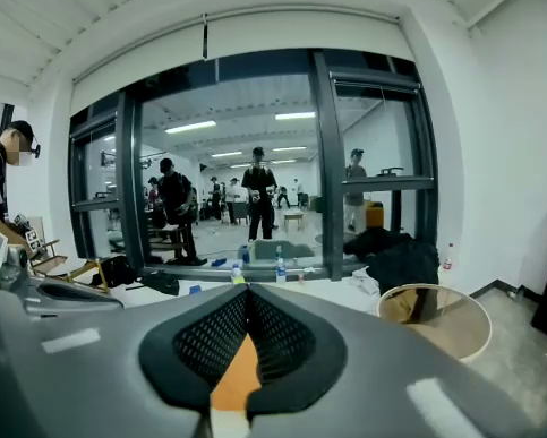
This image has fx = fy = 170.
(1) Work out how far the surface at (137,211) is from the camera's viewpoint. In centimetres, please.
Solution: 123.6 centimetres
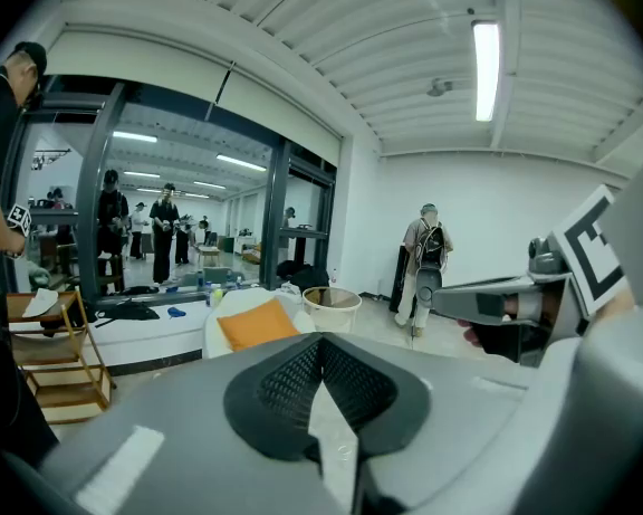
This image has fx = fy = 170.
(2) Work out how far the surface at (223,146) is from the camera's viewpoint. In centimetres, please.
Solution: 297.7 centimetres
